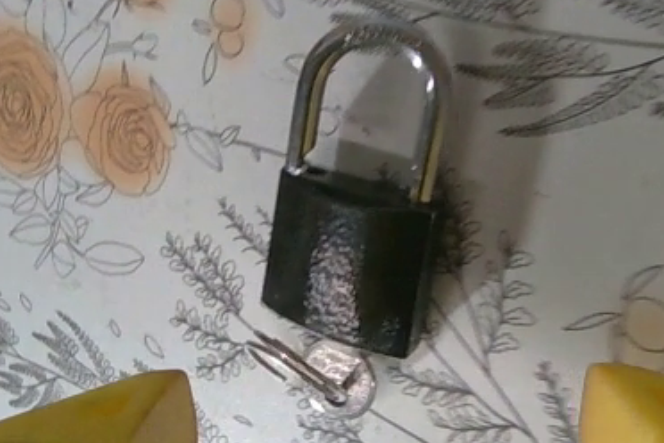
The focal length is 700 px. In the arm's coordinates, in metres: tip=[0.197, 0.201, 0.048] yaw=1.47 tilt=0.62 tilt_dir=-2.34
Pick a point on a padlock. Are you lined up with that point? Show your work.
Padlock: pixel (357, 240)
Going straight down, the gripper lands at: (486, 320)
Gap right in the image ≈ -0.019 m
Gap up in the image ≈ 0.015 m
Image right, in the arm's axes = (cos(yaw), sin(yaw)) = (cos(1.47), sin(1.47)) = (0.101, 0.995)
Image up, in the arm's axes = (-sin(yaw), cos(yaw)) = (-0.995, 0.101)
Move = gap right * image right + gap up * image up = -0.019 * (0.101, 0.995) + 0.015 * (-0.995, 0.101) = (-0.017, -0.017) m
Target = tip + move = (0.197, 0.201) + (-0.017, -0.017) = (0.180, 0.184) m
Length of the move = sqrt((-0.017)^2 + (-0.017)^2) = 0.024 m
Lined up (within 0.02 m)? 0.024 >= 0.02, so no
